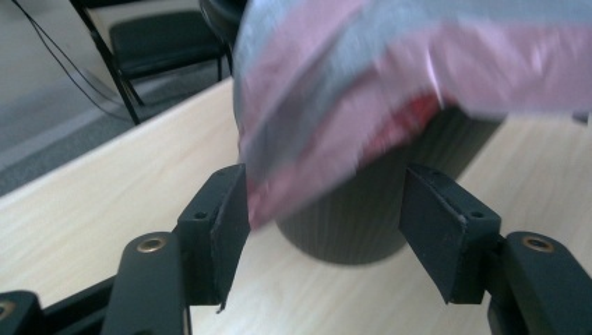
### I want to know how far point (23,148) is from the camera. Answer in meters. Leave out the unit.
1.354

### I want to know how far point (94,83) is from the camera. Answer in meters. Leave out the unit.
1.363

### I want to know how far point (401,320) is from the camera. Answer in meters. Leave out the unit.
0.311

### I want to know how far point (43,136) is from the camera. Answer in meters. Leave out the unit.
1.405

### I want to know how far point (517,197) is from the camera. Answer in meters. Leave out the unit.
0.400

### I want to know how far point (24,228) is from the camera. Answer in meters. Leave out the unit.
0.373

